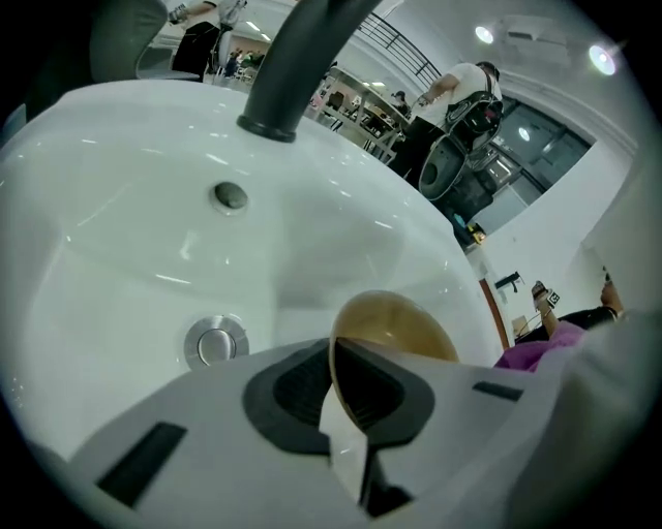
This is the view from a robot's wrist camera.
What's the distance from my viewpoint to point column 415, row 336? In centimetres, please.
13 cm.
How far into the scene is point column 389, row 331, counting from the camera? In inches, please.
5 in.
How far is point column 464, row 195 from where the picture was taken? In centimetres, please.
133 cm.
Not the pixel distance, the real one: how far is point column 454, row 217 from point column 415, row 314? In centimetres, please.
184 cm.
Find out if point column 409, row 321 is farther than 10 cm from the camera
Yes.
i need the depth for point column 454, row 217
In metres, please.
1.38 m.
